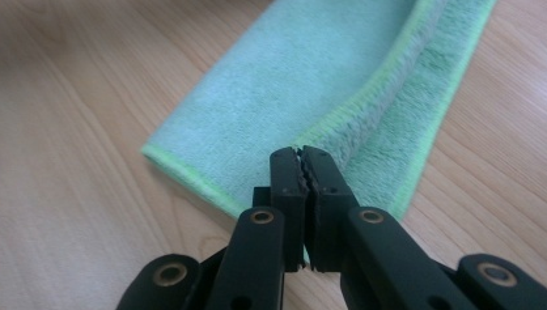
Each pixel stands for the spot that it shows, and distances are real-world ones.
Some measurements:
dist the point at <17, 115> to the point at <12, 215>:
2.5in.
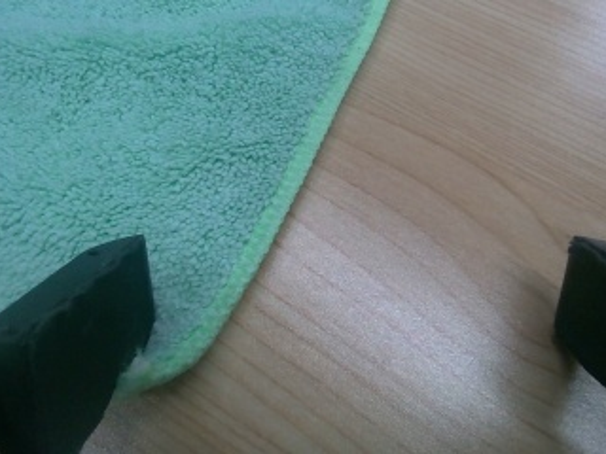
dist the point at <392, 42> to the point at <296, 82>:
1.7in.
